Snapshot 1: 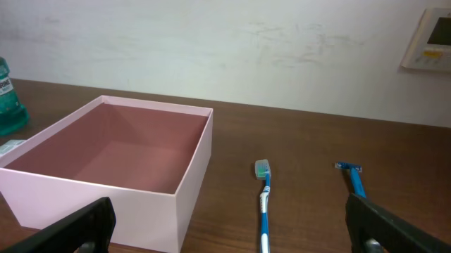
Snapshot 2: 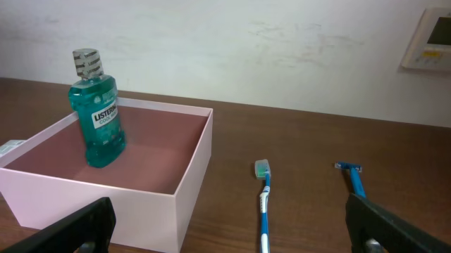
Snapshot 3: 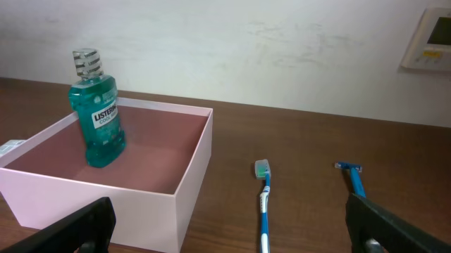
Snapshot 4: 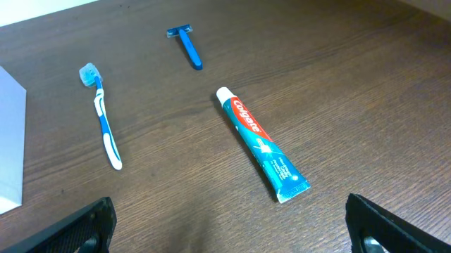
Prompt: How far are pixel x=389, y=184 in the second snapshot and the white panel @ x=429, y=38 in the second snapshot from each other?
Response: 14.1 in.

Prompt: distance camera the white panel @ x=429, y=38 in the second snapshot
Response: 19.5 in.

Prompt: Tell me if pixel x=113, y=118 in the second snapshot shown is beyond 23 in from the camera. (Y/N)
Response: N.

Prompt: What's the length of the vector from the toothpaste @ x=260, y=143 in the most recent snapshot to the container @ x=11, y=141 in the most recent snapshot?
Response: 10.6 in.

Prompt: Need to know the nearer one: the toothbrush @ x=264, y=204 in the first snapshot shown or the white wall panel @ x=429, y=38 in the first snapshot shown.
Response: The toothbrush.

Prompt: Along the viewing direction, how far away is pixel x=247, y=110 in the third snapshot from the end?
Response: 23.5 in.

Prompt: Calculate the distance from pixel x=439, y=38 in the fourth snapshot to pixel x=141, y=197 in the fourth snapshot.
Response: 18.3 in.

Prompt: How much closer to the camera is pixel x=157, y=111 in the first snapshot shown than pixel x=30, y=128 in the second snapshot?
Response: 2.8 in.

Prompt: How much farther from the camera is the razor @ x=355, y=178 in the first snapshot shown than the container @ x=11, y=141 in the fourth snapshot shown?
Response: 4.3 in.

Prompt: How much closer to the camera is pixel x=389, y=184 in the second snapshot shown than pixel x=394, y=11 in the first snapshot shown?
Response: 4.3 in.

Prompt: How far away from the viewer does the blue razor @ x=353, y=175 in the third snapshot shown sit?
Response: 14.3 in.

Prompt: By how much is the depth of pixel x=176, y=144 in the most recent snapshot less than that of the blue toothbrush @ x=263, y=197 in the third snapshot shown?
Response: 2.4 in.

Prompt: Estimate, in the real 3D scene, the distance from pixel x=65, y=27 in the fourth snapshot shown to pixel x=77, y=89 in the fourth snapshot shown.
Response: 8.1 in.

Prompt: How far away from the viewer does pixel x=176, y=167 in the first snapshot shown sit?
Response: 14.8 in.

